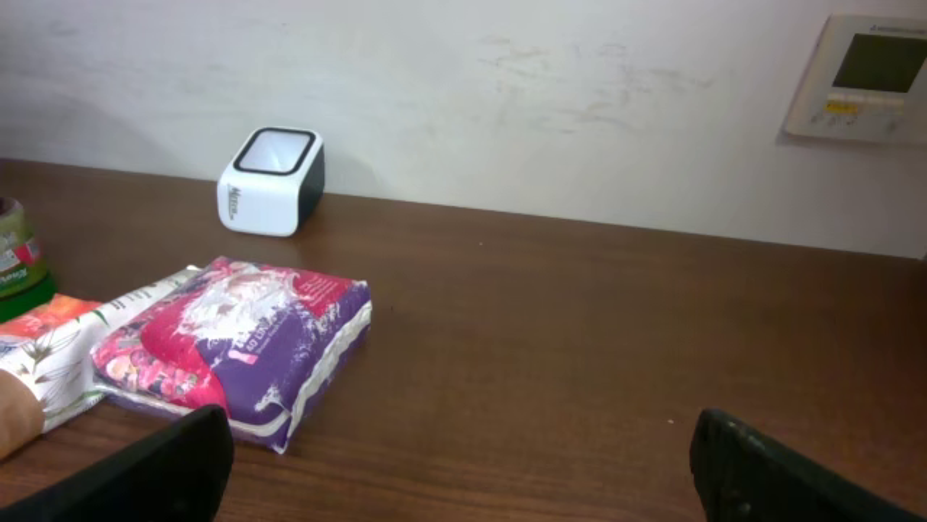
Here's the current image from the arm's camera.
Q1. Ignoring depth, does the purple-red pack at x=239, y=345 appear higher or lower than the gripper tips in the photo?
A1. The purple-red pack at x=239, y=345 is higher in the photo.

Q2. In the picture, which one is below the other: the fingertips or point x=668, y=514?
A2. In the picture, point x=668, y=514 is below the fingertips.

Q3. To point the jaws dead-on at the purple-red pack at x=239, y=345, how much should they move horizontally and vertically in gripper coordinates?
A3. It's 12.9 cm to the left and 8.8 cm down.

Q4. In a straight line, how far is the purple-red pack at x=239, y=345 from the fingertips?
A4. Something like 22.0 cm.

